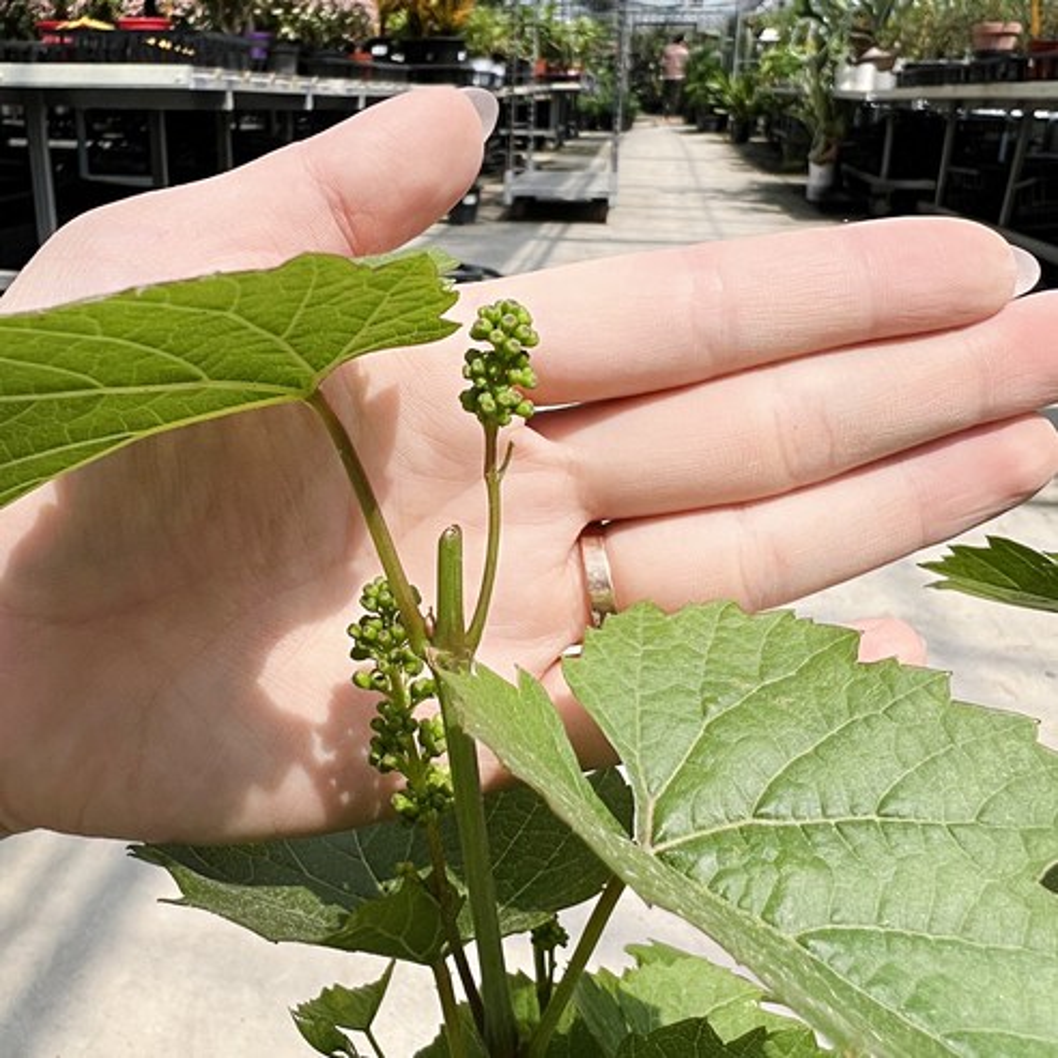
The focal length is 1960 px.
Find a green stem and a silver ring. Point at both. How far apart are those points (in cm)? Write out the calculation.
Green stem: pixel (373, 523), depth ≈ 25.7 cm
Silver ring: pixel (596, 575), depth ≈ 36.4 cm
Offset across the image ≈ 3.4 cm
Depth offset = 36.4 − 25.7 = 10.7 cm
Total distance = √(offset across the image² + depth offset²) = √(3.4² + 10.7²) = 11.2 cm
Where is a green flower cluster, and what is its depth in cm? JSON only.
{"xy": [401, 706], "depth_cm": 25.2}
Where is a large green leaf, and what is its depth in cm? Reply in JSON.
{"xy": [375, 861], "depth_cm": 29.7}
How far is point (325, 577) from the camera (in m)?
0.34
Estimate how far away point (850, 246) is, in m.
0.35
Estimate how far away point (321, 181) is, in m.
0.34
